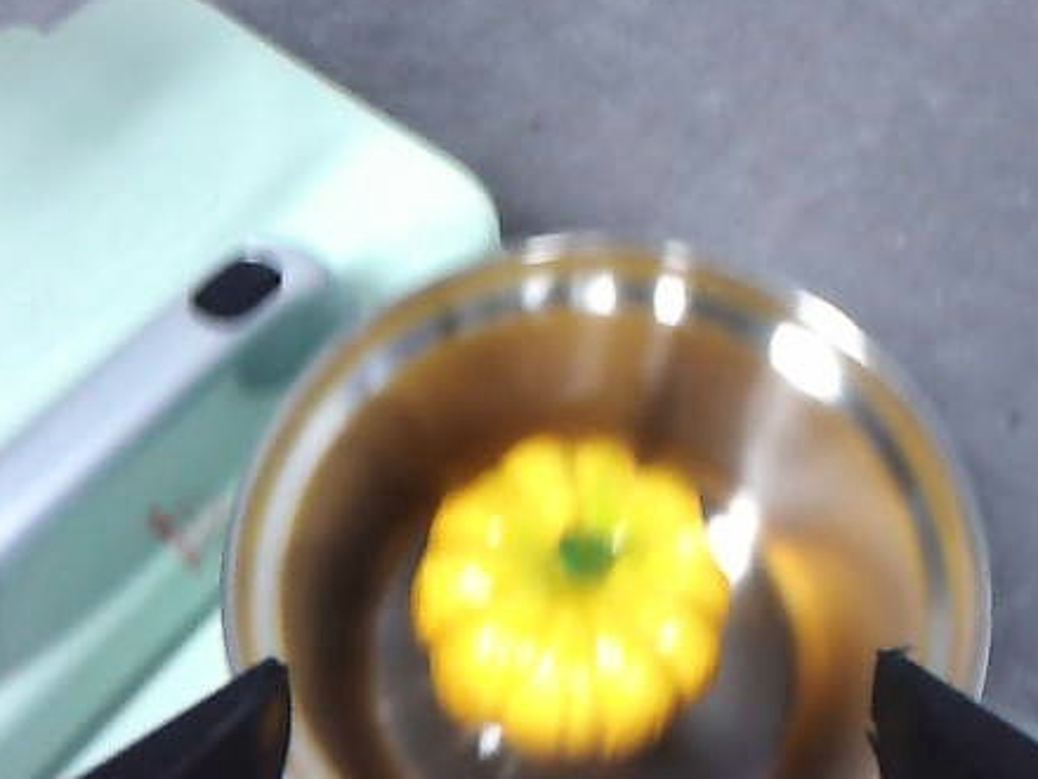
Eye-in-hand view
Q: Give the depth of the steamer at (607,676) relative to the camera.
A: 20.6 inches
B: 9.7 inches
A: B
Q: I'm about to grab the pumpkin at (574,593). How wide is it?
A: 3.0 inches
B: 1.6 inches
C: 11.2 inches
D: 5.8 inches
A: A
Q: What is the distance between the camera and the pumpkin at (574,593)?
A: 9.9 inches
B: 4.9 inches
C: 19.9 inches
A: A
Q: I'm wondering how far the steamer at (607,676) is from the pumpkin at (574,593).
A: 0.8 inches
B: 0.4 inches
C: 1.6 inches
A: A
